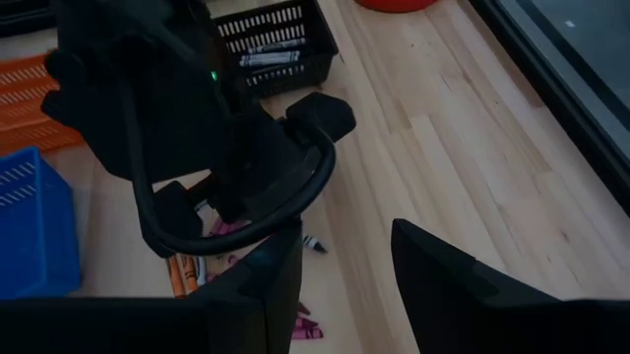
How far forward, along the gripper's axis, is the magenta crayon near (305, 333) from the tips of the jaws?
11.0 centimeters
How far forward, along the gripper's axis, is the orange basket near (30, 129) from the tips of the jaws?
24.3 centimeters
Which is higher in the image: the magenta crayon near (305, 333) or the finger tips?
the finger tips
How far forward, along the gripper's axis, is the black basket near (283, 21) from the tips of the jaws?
36.2 centimeters
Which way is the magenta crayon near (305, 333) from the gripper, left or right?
left
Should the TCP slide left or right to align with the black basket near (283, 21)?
left
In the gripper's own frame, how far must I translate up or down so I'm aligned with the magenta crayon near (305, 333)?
down 16.3 centimeters
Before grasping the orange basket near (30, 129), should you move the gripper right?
no
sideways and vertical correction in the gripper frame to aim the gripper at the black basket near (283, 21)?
left 5.7 centimeters, then up 10.1 centimeters
